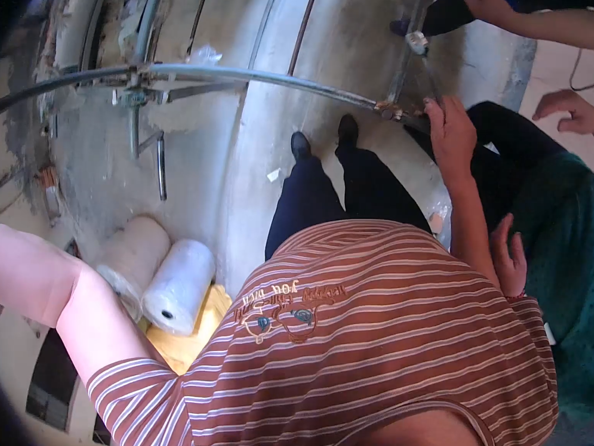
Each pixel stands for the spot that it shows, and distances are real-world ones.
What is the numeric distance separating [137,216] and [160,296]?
825mm

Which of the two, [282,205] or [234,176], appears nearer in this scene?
[282,205]

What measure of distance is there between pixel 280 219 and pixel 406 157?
0.848 metres

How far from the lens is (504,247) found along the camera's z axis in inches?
10.27

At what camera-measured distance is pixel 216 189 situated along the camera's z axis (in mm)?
1666

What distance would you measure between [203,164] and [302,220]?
125.0 cm

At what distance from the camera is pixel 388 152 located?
108.3 centimetres

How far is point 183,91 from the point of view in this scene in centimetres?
120.2

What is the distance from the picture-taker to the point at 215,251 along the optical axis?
1960 mm

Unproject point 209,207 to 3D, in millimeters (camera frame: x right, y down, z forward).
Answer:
(-687, -116, 1756)

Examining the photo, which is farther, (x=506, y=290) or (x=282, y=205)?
(x=282, y=205)

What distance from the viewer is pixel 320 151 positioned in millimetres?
1140

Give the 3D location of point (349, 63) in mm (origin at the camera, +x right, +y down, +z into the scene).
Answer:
(229, -759, 923)

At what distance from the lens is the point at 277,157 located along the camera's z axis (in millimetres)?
1388

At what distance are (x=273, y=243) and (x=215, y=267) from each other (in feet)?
5.392

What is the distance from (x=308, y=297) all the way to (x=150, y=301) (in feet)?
5.679

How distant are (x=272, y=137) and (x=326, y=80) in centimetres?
45.0

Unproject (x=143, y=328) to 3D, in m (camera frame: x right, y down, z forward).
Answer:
(-1.254, 0.833, 1.462)

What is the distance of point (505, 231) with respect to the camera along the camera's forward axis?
26.4 centimetres

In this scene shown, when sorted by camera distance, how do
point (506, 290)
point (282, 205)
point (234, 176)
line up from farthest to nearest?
point (234, 176) → point (282, 205) → point (506, 290)

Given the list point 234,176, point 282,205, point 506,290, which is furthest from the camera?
point 234,176

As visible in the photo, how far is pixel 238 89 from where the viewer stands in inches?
47.46
